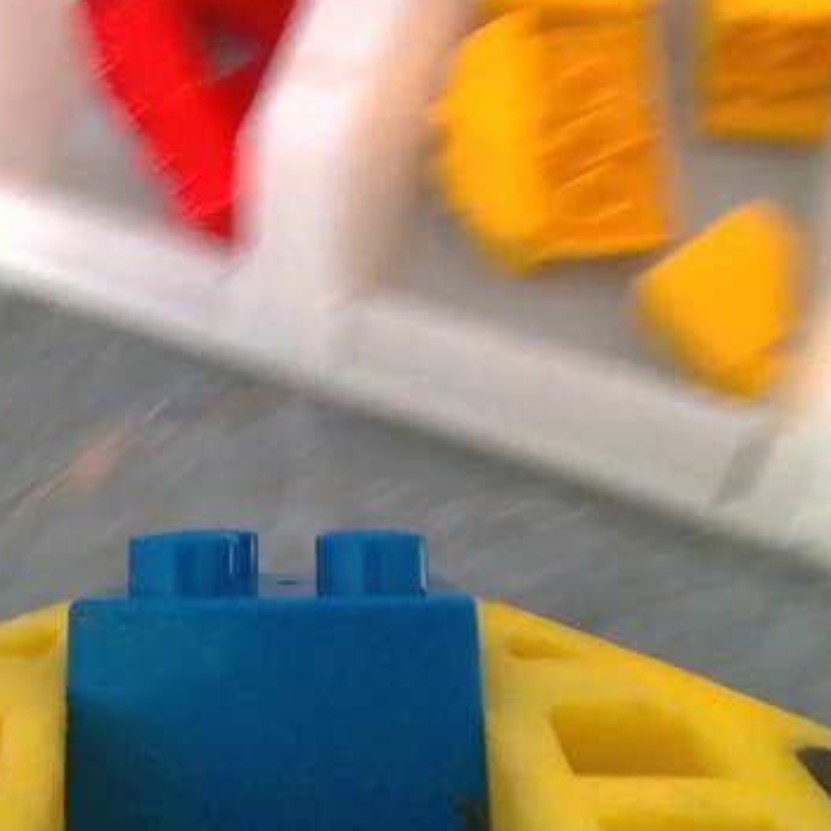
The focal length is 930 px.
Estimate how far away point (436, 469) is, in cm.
24.3
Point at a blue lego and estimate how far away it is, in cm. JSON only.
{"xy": [268, 723], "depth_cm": 6.7}
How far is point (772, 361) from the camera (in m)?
0.201
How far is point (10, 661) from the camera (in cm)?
7.6
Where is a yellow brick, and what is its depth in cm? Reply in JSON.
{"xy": [720, 297], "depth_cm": 20.7}
